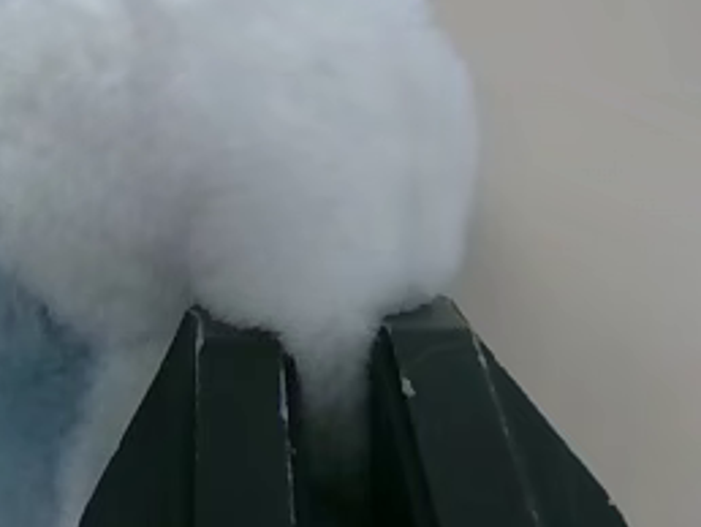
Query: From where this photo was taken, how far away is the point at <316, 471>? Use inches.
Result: Roughly 3.2 in
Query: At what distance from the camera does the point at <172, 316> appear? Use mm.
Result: Roughly 87 mm
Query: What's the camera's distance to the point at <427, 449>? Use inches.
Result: Roughly 2.8 in
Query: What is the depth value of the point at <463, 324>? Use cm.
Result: Roughly 8.2 cm
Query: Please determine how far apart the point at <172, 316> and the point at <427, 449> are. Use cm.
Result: Roughly 2.6 cm
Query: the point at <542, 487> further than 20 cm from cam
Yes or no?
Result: No
